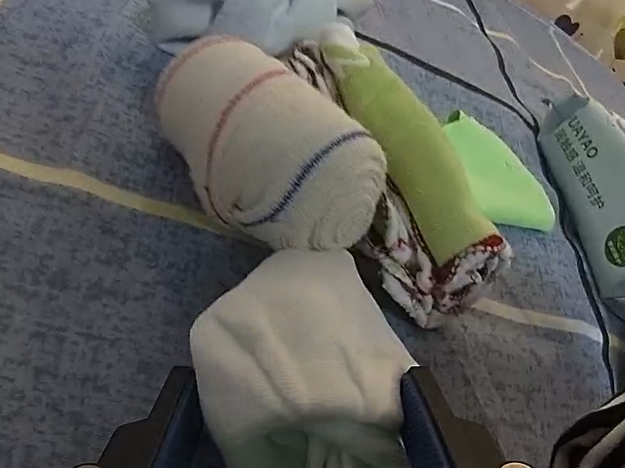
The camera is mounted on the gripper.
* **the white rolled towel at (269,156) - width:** 1.8 in
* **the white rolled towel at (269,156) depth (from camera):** 5.0 in
